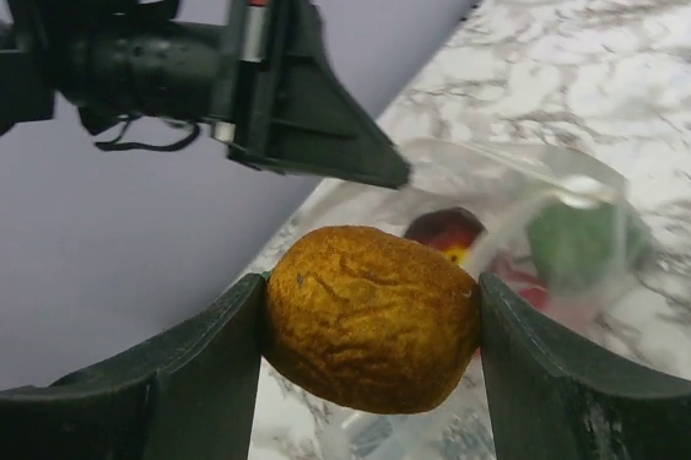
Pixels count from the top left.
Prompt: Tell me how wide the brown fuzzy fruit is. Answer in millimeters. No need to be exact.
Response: 59 millimeters, roughly.

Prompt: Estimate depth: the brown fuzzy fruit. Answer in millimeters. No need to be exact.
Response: Roughly 121 millimeters from the viewpoint.

